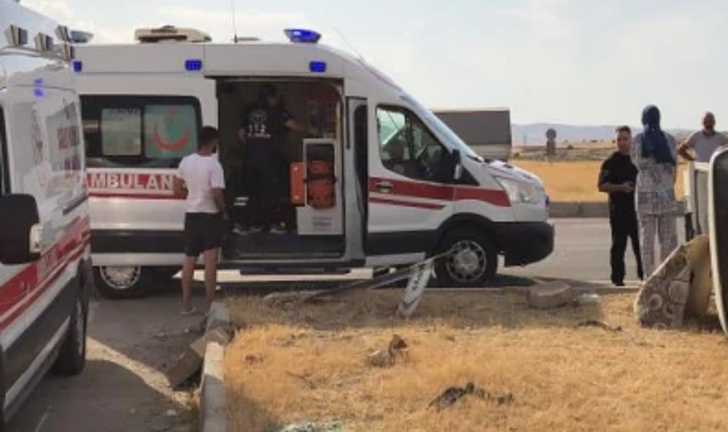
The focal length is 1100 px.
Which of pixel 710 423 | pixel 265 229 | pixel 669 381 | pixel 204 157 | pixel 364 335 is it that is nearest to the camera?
pixel 710 423

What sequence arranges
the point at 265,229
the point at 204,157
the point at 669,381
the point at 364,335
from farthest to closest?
the point at 265,229 → the point at 204,157 → the point at 364,335 → the point at 669,381

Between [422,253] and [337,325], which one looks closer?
[337,325]

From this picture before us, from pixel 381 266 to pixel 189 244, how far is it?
2283mm

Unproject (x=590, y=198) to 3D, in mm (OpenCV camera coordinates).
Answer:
(5391, -422, 26027)

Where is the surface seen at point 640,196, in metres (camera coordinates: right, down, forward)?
(2.69, -0.19, 10.62)

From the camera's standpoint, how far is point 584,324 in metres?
8.97

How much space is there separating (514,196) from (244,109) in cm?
346

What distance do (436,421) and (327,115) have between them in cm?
858

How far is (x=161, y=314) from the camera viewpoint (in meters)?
11.4

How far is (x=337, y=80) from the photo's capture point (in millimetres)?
11952

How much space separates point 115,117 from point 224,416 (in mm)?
6289

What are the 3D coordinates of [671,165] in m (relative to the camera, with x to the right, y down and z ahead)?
(2.98, -0.49, 10.53)

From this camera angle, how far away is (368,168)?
39.1 ft

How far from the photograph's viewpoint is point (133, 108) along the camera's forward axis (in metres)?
12.1

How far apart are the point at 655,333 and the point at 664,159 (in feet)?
8.46

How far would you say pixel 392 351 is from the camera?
25.8 feet

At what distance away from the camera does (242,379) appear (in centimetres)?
731

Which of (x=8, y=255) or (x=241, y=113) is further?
(x=241, y=113)

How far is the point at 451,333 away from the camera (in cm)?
876

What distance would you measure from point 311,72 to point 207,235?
2181 mm

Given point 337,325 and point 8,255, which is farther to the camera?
point 337,325

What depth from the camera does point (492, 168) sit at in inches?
473
